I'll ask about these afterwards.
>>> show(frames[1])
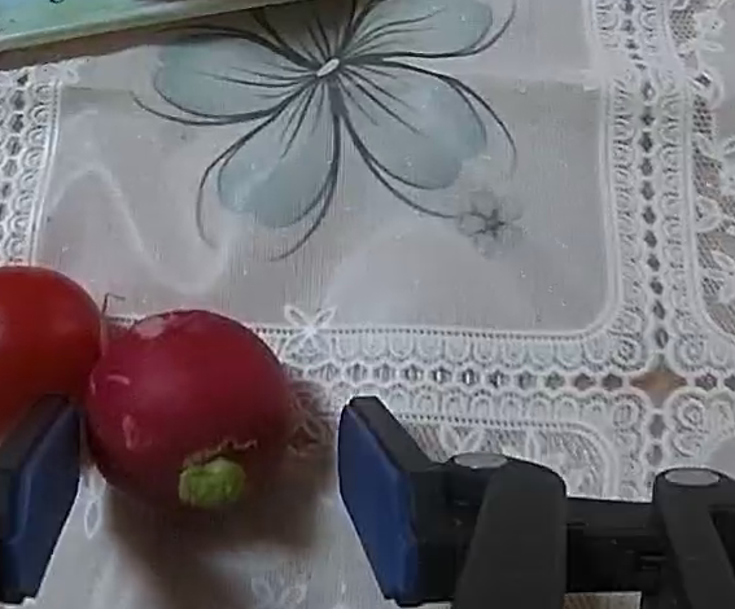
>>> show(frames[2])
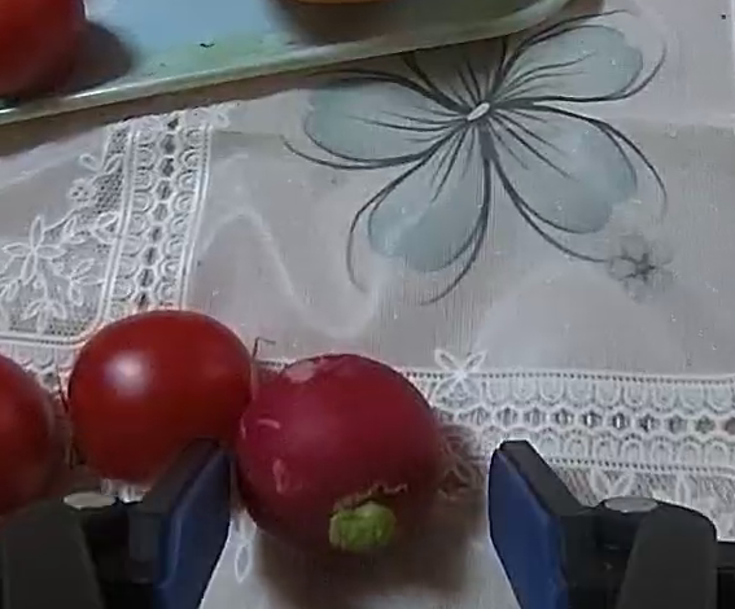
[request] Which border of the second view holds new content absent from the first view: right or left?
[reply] left
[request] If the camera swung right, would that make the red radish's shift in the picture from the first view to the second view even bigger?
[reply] no
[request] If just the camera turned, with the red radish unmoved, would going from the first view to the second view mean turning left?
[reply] yes
